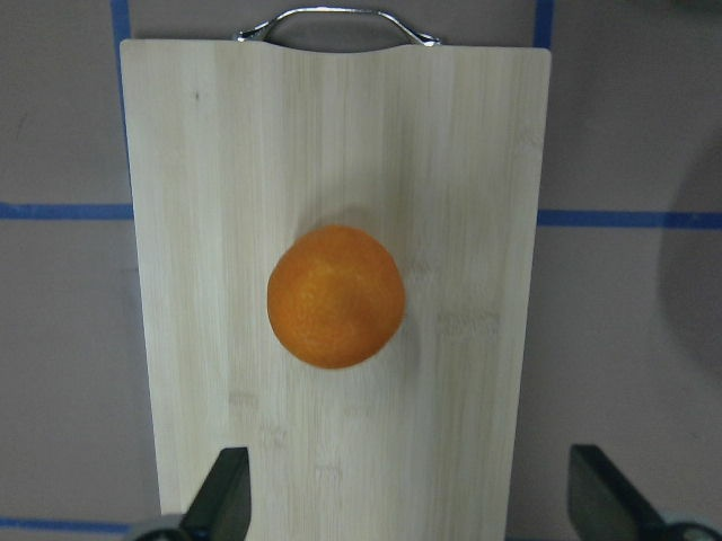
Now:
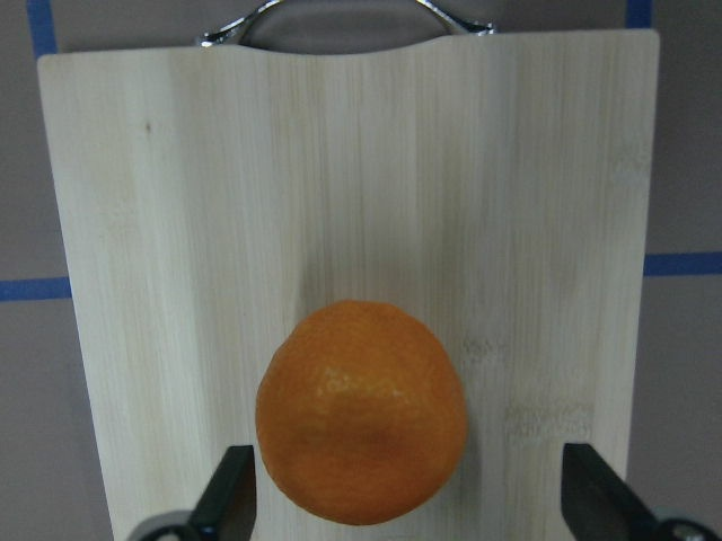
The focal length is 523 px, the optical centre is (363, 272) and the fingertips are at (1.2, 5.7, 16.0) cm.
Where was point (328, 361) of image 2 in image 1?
[316, 256]
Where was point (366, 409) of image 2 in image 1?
[339, 285]
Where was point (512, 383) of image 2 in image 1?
[444, 296]
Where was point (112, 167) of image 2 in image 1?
[169, 123]
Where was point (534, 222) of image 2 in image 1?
[462, 180]
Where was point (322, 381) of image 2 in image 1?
[312, 268]
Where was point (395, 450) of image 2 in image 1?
[355, 313]
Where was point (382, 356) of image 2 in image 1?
[351, 255]
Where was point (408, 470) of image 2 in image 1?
[363, 327]
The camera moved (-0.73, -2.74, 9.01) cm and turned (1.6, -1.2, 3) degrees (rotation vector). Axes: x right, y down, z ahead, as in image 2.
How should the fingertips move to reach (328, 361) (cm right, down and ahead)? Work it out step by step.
Same point in image 1: (316, 256)
Lens distortion: small
With the camera's turn undone = (316, 256) rotated by (-1.6, 1.2, -3) degrees = (327, 273)
Shift in y = 273 - 361 = -88 px
Pixels from centre = 273 - 272 = 1 px
Depth = (focal length × move down - pixels from centre × move ahead) / shift = (523 × (-2.74) - 1 × 9.01) / (-88) = (-1433.02 - 9.01) / (-88) = -1442.03 / (-88) = 16.4 cm
Right of the camera = (x - centre x) × depth / focal length = (328 - 363) × 16.4 / 523 = -1.1 cm
Down from the camera = (y - centre y) × depth / focal length = (361 - 272) × 16.4 / 523 = 2.8 cm
From the fingertips = (right, down, depth) - fingertips = (-1.1, 2.8, 16.4) - (1.2, 5.7, 16.0) = (-2.3, -2.9, 0.4) cm
If I closed now, would that point be between the fingertips? no
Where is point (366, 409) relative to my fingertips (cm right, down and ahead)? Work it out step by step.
Same point in image 1: (339, 285)
Lens distortion: small
With the camera's turn undone = (339, 285) rotated by (-1.6, 1.2, -3) degrees = (351, 301)
Shift in y = 301 - 409 = -108 px
Pixels from centre = 301 - 272 = 29 px
Depth = (focal length × move down - pixels from centre × move ahead) / shift = (523 × (-2.74) - 29 × 9.01) / (-108) = (-1433.02 - 261.29) / (-108) = -1694.31 / (-108) = 15.7 cm
Right of the camera = (x - centre x) × depth / focal length = (366 - 363) × 15.7 / 523 = 0.1 cm
Down from the camera = (y - centre y) × depth / focal length = (409 - 272) × 15.7 / 523 = 4.1 cm
From the fingertips = (right, down, depth) - fingertips = (0.1, 4.1, 15.7) - (1.2, 5.7, 16.0) = (-1.1, -1.6, -0.3) cm
If I closed now, would that point be between the fingertips? maybe
